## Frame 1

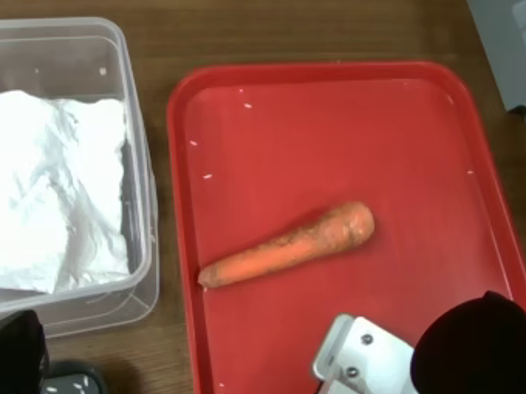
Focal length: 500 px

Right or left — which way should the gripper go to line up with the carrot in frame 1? Right
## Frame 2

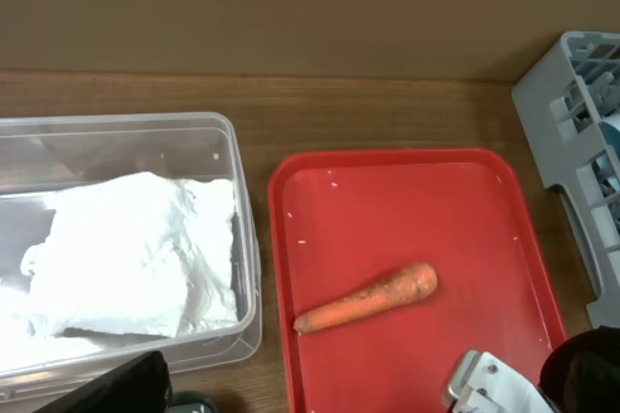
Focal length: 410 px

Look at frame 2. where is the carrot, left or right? Right
